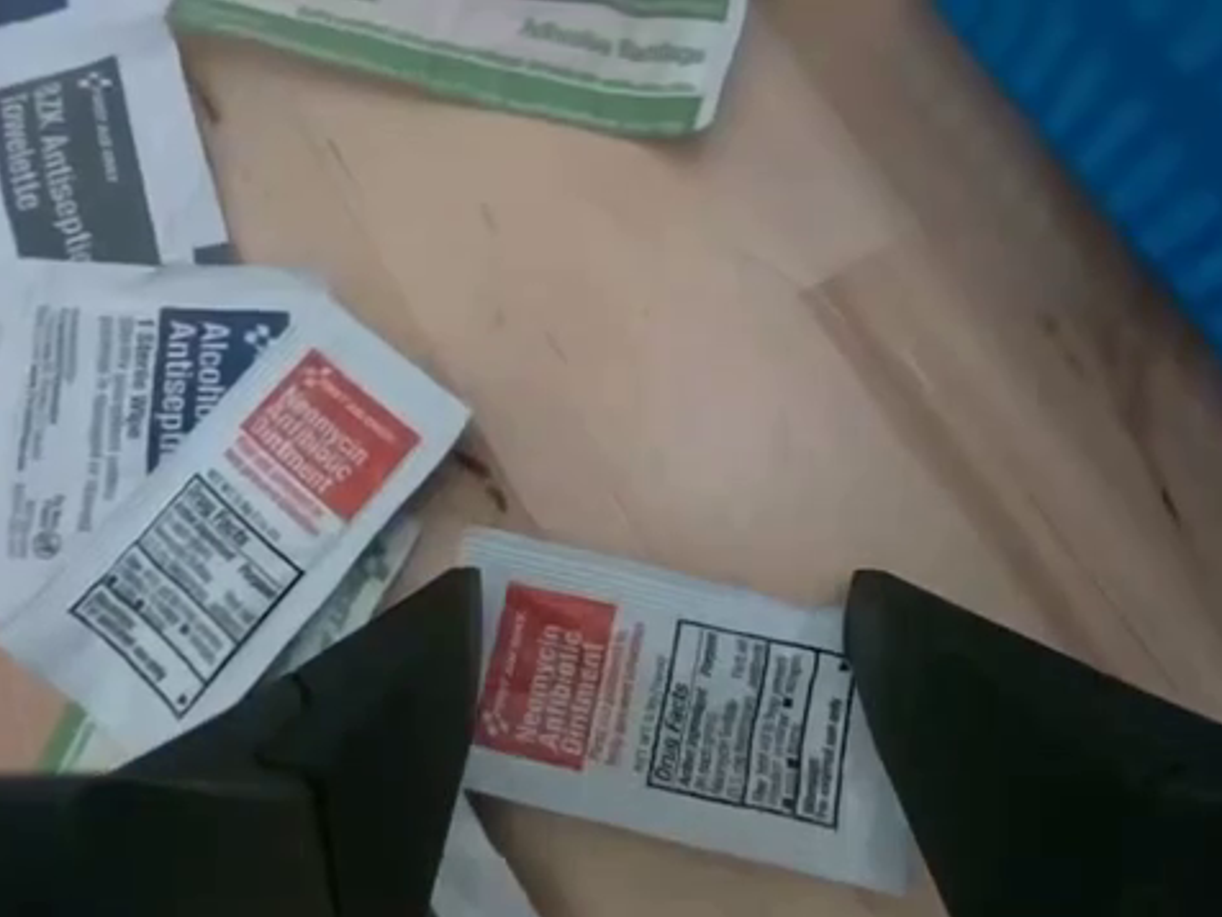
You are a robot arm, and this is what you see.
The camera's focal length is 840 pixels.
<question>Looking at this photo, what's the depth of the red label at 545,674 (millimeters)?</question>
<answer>roughly 99 mm</answer>
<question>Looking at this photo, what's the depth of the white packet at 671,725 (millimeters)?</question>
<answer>roughly 98 mm</answer>
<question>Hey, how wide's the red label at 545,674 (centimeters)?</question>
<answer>roughly 1.3 cm</answer>
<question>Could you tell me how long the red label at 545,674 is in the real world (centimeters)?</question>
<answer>roughly 1.9 cm</answer>
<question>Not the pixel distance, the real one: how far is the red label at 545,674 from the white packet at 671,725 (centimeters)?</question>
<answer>roughly 1.6 cm</answer>
